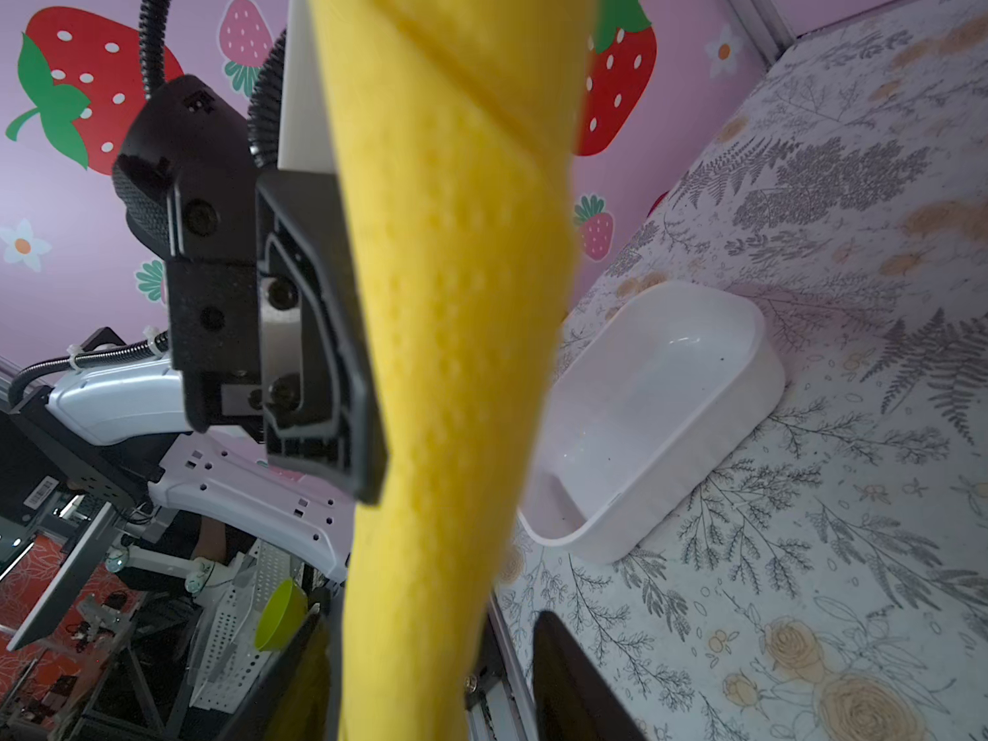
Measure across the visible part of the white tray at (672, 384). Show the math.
True span: about 15.9 cm
Edge pixels: (578, 357), (703, 479)
Apparent span = sqrt((703 - 578)^2 + (479 - 357)^2) = 175 px
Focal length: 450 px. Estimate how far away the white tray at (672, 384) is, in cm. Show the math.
Distance = focal length * true span / apparent span = 450 * 15.9 / 175 = 40.9 cm
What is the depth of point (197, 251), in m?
0.107
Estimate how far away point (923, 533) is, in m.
0.240
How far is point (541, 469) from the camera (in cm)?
48.2
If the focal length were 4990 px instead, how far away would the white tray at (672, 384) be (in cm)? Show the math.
Distance = focal length * true span / apparent span = 4990 * 15.9 / 175 = 453.4 cm
